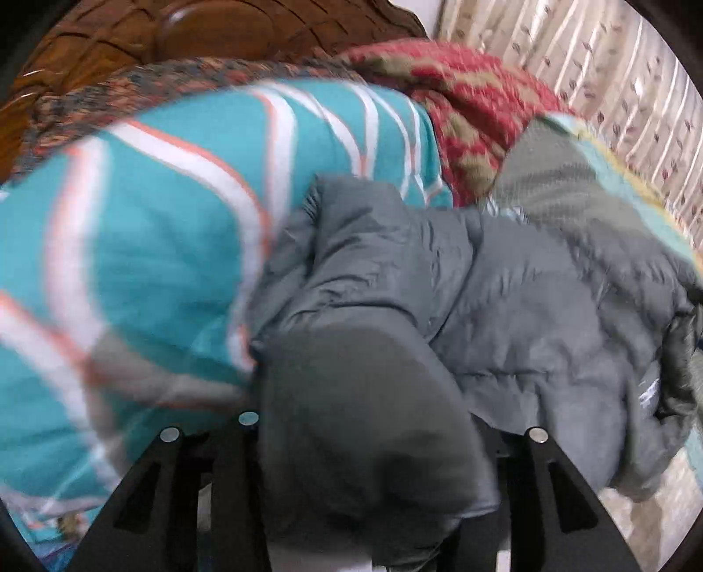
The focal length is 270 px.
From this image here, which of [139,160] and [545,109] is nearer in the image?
[139,160]

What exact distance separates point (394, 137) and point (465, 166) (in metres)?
0.153

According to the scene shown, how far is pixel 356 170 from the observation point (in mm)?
190

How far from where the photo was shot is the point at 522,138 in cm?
31.9

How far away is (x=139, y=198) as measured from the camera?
77 mm

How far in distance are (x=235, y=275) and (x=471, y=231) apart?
0.124 metres

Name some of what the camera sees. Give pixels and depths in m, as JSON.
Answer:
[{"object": "teal pillow", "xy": [154, 263], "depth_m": 0.082}]

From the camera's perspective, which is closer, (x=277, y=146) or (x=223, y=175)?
(x=223, y=175)

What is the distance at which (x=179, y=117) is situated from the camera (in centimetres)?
8.9

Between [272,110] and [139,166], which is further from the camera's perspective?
[272,110]

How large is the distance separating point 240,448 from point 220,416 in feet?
0.173

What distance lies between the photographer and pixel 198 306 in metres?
0.098

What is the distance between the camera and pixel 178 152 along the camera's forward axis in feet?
0.291

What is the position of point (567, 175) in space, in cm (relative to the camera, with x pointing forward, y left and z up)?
(30.8, -36.0, 20.4)

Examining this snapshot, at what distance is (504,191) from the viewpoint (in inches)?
12.36

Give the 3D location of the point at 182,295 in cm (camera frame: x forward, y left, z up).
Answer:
(9.2, 6.6, 0.1)

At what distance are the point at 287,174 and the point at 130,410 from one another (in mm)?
135

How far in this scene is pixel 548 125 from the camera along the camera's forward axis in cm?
31.1
